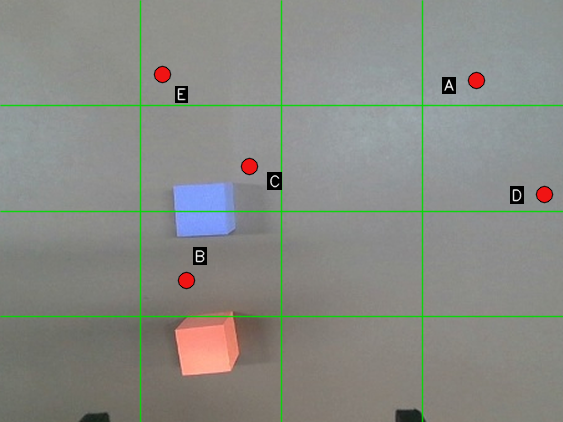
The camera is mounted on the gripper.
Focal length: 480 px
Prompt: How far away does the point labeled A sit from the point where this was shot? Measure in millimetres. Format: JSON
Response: {"value_mm": 583}

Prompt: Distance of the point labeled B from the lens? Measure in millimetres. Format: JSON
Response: {"value_mm": 641}

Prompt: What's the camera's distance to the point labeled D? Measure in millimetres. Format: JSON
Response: {"value_mm": 587}

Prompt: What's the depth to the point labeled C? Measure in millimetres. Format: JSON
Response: {"value_mm": 618}

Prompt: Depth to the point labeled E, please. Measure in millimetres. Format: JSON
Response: {"value_mm": 618}

